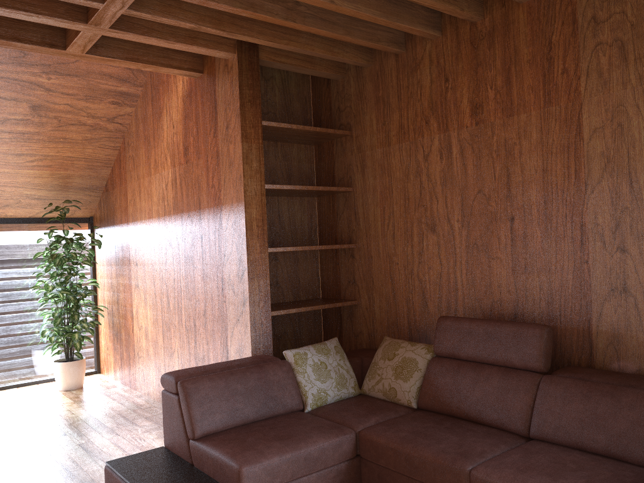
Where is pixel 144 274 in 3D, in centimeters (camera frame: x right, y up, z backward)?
(-150, -24, -450)

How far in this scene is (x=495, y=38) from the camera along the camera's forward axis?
9.33 feet

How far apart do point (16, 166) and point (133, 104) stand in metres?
1.12

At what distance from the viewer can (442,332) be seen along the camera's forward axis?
2.89m

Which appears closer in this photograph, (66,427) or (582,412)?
(582,412)

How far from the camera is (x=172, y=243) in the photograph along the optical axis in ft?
13.3

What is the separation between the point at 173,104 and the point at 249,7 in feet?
4.85

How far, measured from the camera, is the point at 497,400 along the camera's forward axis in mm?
2493

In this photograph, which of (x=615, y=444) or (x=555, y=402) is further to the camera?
(x=555, y=402)

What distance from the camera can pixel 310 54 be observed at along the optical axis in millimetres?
3297

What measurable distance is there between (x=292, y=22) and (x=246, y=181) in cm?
91

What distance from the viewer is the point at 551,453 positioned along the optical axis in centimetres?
215

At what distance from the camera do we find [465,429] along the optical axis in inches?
96.9

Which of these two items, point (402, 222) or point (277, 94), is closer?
point (402, 222)

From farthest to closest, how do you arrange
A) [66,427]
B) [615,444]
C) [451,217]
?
[66,427]
[451,217]
[615,444]

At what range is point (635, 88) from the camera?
7.63 feet

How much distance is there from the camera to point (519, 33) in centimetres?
274

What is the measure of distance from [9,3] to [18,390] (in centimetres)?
368

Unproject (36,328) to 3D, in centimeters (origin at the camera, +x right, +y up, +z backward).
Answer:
(-276, -79, -523)

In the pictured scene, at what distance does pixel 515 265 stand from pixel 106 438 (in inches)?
107

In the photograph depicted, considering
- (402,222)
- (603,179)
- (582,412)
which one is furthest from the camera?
(402,222)

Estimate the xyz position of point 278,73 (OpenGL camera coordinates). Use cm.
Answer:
(-37, 120, -389)

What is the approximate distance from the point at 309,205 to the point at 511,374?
78.5 inches
